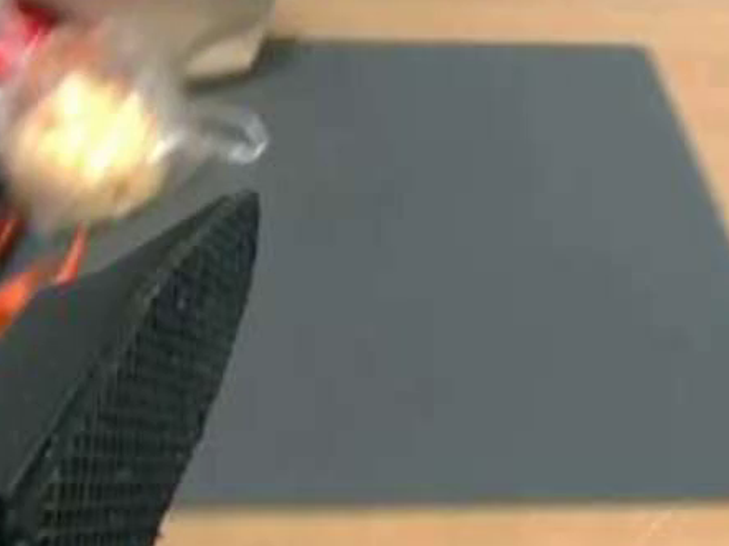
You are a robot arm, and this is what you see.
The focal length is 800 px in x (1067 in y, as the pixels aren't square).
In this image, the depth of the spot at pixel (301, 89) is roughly 55.5 centimetres.
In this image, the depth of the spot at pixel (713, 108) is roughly 49.2 centimetres.
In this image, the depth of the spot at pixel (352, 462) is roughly 30.0 centimetres.
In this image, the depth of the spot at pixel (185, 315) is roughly 9.4 centimetres.
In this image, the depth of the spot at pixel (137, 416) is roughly 8.5 centimetres.
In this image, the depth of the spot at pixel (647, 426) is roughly 29.5 centimetres.
